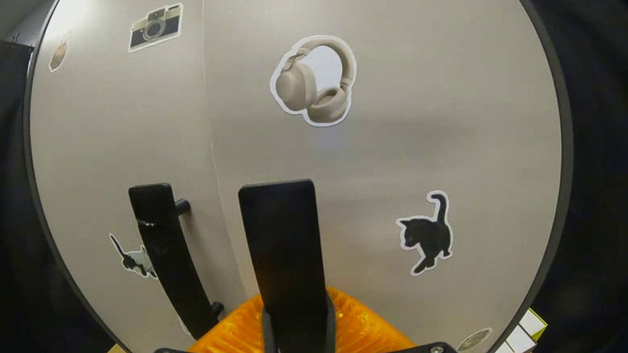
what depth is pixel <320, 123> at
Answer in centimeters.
14.6 centimeters
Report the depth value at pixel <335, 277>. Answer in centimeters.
15.9 centimeters
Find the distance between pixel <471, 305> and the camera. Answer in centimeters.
16.4 centimeters
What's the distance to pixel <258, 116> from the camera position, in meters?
0.146 meters
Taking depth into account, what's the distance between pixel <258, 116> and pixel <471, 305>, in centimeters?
23.9 centimeters
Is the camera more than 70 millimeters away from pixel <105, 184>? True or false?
true
